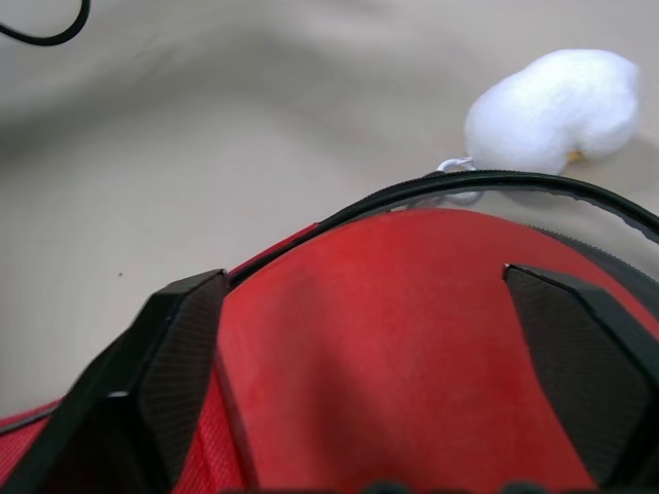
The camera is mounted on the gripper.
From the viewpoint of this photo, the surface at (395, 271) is 13 cm away.
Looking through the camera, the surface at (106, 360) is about 6 cm away.
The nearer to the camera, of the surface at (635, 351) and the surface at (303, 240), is the surface at (635, 351).
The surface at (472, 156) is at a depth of 18 cm.
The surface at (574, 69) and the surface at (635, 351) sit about 13 cm from each other.
